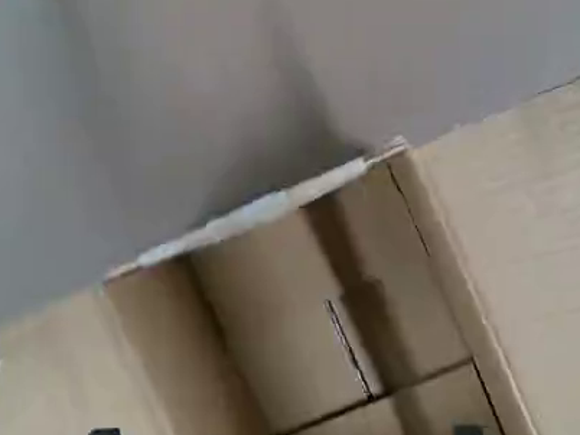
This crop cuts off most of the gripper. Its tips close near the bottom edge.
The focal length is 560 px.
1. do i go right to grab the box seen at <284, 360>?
Nope
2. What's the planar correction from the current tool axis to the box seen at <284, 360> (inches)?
Left: 1.3 inches; down: 5.0 inches
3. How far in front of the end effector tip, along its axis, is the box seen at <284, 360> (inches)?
16.3 inches
